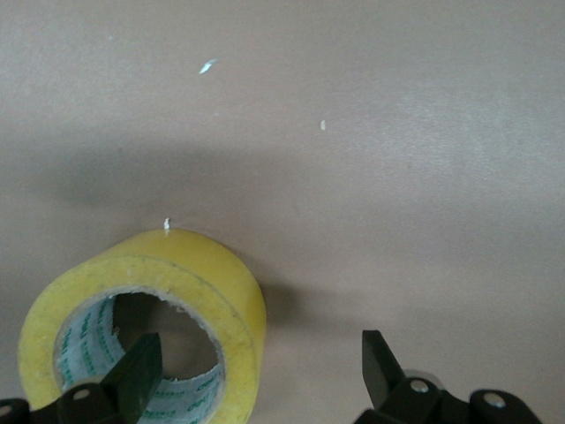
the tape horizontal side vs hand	Left.
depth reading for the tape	16.0 cm.
